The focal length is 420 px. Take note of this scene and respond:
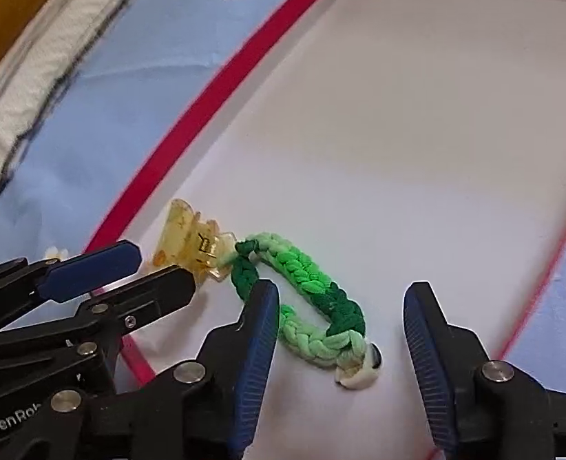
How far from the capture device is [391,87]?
0.667 ft

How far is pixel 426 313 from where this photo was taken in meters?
0.102

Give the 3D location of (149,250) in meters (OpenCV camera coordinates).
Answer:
(-0.080, 0.013, 0.247)

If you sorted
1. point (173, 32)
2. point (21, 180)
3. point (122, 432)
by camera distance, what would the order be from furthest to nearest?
point (21, 180)
point (173, 32)
point (122, 432)

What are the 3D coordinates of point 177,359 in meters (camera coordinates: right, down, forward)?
(-0.053, 0.064, 0.200)

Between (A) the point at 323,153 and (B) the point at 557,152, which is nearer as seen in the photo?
(B) the point at 557,152

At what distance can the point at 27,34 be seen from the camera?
661mm

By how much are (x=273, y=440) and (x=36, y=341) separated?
9.6 centimetres

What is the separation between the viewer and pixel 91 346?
0.120 meters

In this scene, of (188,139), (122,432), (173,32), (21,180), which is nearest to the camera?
(122,432)

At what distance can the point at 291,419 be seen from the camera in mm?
157

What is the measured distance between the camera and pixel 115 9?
0.523 meters

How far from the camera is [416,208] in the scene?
16.8cm

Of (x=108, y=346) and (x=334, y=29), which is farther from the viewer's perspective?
(x=334, y=29)

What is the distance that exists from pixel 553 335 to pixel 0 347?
0.612 feet

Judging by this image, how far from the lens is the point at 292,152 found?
0.220 metres

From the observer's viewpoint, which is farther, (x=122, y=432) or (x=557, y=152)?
(x=557, y=152)

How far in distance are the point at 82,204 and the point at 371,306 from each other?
0.261m

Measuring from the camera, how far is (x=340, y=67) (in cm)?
23.1

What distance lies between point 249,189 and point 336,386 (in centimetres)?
11.6

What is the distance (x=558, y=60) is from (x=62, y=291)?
262mm

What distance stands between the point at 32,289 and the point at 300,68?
7.82 inches

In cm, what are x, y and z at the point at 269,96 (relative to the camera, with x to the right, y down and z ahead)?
(-0.9, -8.2, 25.3)
